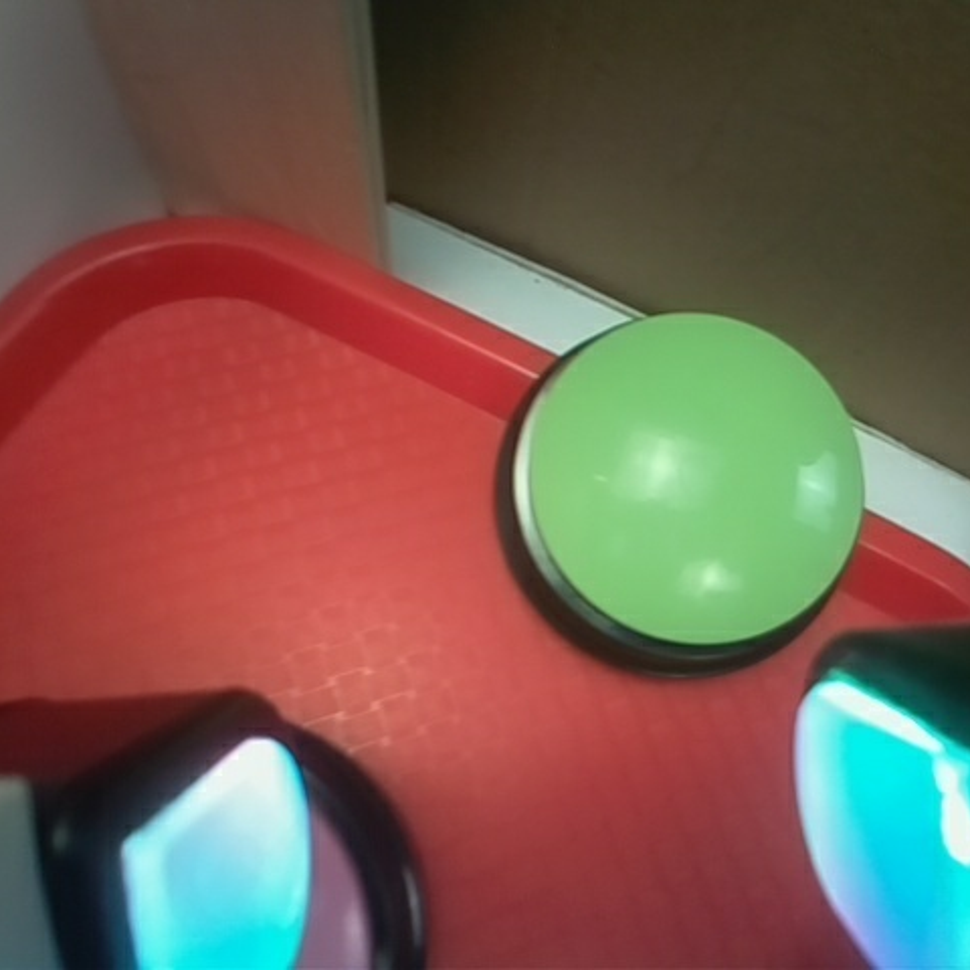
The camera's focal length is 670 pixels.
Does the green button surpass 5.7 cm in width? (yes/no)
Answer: yes
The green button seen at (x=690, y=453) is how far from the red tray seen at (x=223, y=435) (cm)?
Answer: 12
